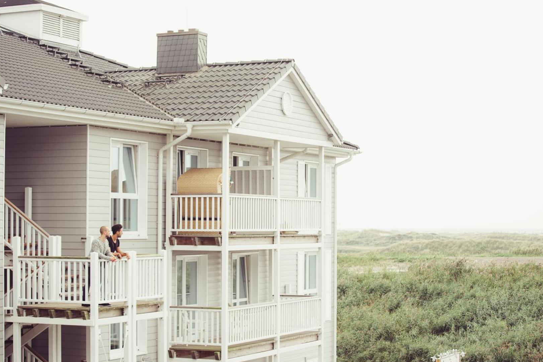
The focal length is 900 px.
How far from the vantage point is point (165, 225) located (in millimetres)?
22180

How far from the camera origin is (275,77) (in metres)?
23.1

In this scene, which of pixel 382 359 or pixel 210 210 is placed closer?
pixel 210 210

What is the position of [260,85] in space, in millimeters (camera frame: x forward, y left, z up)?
(22643, 274, 2379)

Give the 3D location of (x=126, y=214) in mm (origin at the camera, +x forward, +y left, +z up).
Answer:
(21231, 3390, -784)

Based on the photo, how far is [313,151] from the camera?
89.9ft

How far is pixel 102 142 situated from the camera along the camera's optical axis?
20.2 m

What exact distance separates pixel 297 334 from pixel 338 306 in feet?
130

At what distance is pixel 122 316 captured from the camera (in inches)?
702

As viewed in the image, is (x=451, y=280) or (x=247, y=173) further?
(x=451, y=280)

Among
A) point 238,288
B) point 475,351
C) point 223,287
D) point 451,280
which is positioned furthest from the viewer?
point 451,280

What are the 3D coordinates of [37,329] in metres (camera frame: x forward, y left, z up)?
(18.15, 4.68, -2.97)

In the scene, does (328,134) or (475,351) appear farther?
(475,351)

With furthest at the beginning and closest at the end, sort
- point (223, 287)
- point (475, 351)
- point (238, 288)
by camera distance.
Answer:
point (475, 351) → point (238, 288) → point (223, 287)

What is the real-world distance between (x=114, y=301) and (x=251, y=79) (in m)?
7.94

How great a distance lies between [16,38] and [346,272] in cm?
5018

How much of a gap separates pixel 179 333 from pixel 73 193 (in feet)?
14.2

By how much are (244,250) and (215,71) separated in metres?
4.93

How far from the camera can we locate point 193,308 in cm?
2129

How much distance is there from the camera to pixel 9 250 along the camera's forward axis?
59.5 ft

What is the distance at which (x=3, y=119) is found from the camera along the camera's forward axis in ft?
58.2

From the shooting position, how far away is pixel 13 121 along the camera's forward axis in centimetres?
1915

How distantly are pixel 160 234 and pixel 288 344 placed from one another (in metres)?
4.73
